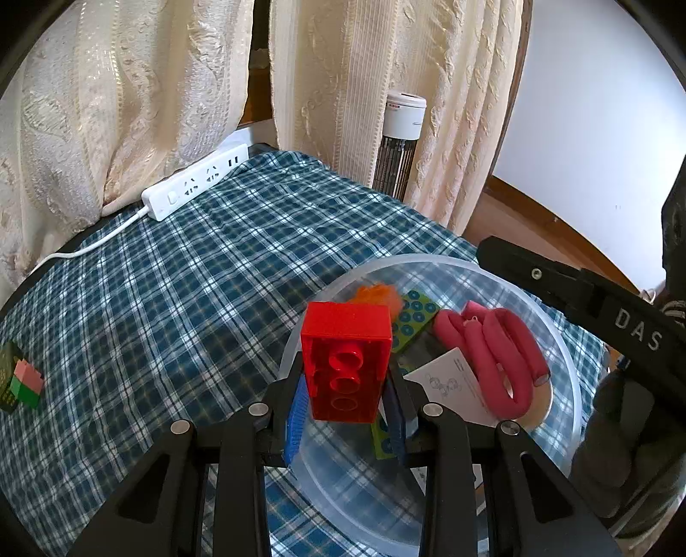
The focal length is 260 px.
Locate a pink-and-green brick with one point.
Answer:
[22, 379]

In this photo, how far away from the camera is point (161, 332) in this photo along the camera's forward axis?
7.32 inches

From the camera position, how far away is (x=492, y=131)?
0.94 meters

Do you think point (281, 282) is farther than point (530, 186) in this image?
No

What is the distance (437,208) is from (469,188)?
0.23 metres

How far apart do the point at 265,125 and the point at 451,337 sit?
507 millimetres

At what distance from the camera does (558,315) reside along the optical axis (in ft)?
0.73

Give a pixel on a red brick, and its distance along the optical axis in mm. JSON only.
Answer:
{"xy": [345, 362], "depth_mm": 96}

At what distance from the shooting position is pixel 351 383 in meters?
0.10

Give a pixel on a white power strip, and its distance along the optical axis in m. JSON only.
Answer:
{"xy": [195, 184], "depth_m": 0.315}

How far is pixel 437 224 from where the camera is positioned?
305 millimetres

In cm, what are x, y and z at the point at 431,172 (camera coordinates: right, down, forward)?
(34.7, -47.0, 93.8)

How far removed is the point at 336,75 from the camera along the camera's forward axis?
0.36 metres

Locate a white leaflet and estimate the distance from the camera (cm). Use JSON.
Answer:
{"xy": [450, 384], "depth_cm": 14.1}

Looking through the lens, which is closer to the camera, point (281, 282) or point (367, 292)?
point (367, 292)

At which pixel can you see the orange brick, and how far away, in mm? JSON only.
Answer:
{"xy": [377, 296], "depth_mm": 184}

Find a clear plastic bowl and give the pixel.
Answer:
[566, 364]

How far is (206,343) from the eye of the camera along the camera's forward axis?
0.606 ft

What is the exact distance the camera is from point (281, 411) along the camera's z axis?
0.246ft

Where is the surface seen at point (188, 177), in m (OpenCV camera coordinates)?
(-0.216, -0.157, 0.296)

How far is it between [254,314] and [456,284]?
0.19 meters

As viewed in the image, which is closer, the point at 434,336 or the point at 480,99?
the point at 434,336

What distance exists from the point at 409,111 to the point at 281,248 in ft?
1.40
